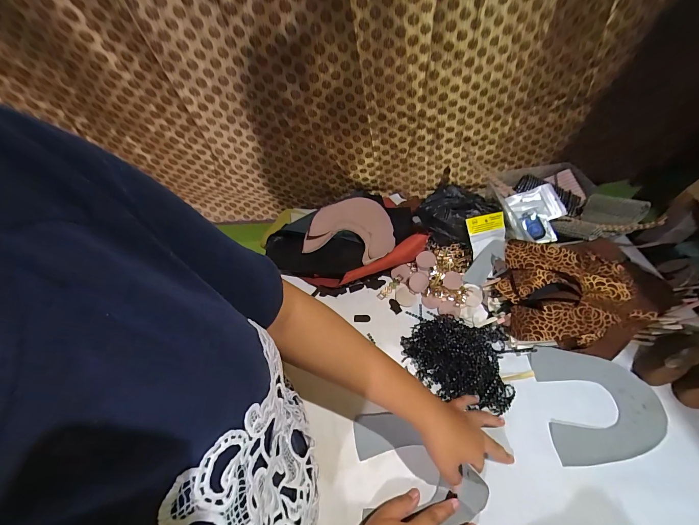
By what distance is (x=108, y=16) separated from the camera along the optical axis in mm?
401

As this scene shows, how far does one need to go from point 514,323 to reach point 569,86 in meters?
0.423

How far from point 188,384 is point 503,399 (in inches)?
17.12

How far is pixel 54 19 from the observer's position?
1.310ft

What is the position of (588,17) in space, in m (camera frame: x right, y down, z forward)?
(0.348, -0.357, 0.433)

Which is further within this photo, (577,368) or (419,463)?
(577,368)

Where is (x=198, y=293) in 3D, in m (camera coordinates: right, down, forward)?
(-0.096, 0.020, 0.190)

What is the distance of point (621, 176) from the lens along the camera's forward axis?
734 millimetres

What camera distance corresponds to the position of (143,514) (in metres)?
0.129

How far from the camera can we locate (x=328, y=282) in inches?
21.38

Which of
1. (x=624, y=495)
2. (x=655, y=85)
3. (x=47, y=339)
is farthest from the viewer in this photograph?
(x=655, y=85)

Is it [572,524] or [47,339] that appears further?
[572,524]

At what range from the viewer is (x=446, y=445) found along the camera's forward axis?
337 millimetres

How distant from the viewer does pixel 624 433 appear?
1.331 feet

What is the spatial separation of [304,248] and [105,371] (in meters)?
0.430

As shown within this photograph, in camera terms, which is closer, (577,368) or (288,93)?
(577,368)

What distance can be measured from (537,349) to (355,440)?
1.016ft

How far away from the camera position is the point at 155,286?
16.0 centimetres

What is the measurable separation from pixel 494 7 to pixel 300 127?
34.2 cm

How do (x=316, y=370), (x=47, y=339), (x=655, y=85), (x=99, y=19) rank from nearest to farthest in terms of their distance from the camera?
(x=47, y=339)
(x=316, y=370)
(x=99, y=19)
(x=655, y=85)

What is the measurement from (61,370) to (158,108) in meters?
0.534

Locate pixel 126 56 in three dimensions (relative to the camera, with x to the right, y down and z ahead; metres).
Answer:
(-0.330, -0.305, 0.441)

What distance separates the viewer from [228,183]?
0.652 m
